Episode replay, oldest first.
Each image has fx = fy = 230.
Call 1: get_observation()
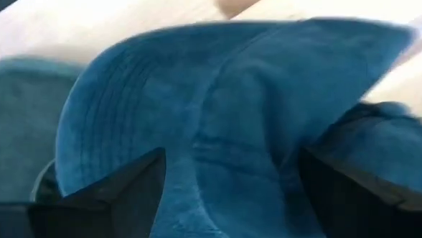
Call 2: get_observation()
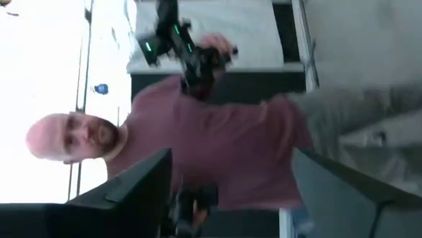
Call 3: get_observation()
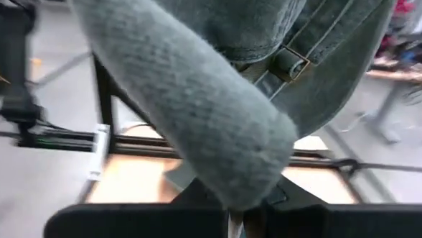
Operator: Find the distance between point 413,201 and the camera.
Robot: 2078 millimetres.
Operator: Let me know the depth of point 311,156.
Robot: 815 millimetres.
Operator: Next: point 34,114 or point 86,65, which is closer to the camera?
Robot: Point 34,114.
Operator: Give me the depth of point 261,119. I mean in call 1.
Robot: 110 millimetres.
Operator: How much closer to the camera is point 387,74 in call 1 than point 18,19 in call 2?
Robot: 1994 millimetres.
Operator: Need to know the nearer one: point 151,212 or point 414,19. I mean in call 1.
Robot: Point 151,212.
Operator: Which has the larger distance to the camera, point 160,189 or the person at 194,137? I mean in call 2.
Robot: The person at 194,137.
